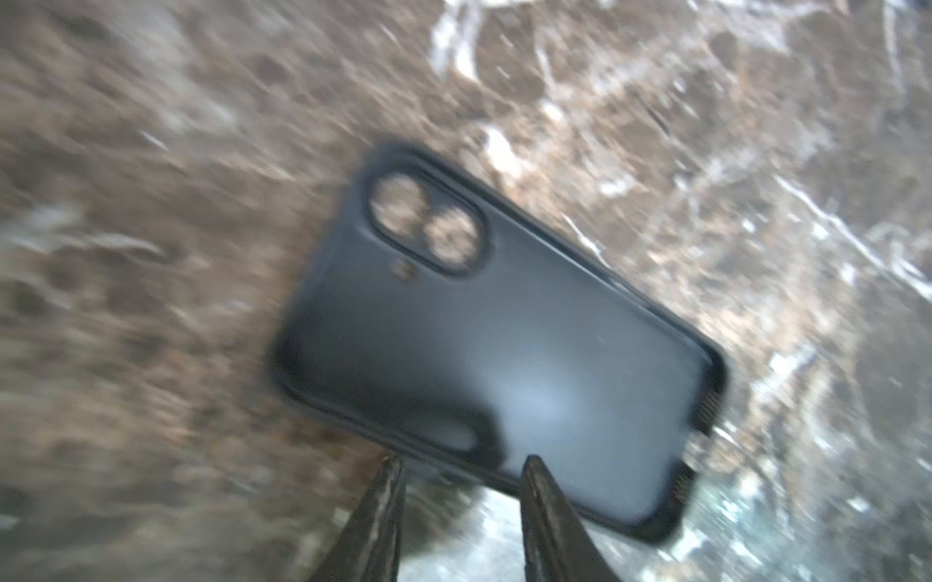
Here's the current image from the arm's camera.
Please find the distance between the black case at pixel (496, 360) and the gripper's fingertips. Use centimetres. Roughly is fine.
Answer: 3 cm.
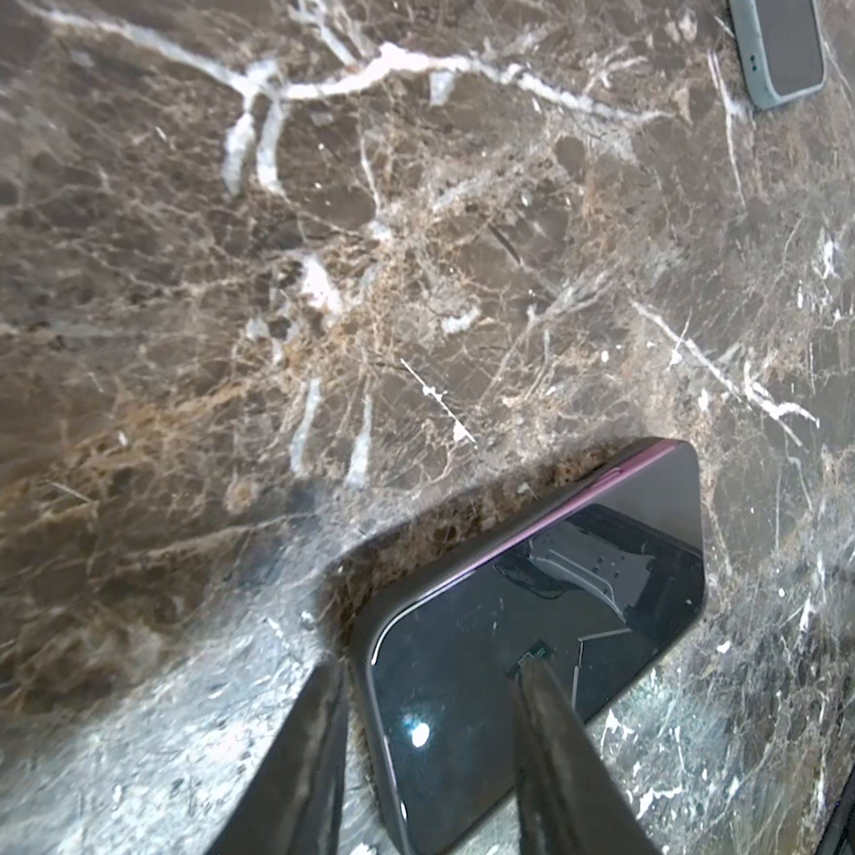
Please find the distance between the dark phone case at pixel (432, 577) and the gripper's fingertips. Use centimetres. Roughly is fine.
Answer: 5 cm.
